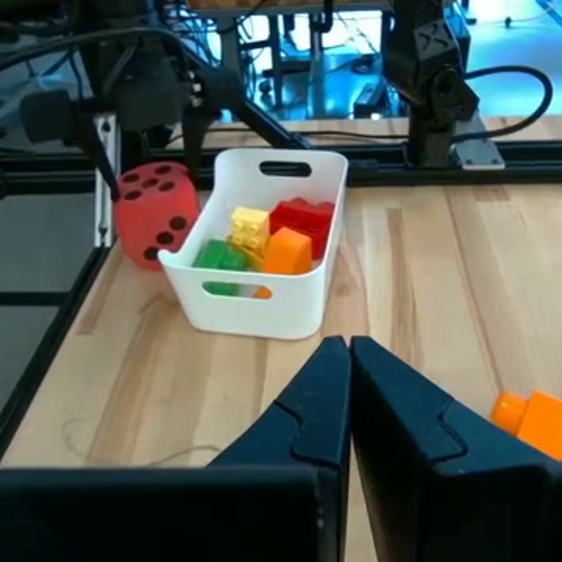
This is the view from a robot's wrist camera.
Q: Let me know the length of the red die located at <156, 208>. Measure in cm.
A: about 10.8 cm
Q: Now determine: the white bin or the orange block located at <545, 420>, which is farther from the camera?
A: the white bin
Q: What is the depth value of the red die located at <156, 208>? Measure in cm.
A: about 46.8 cm
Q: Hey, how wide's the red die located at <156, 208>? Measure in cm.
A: about 7.5 cm
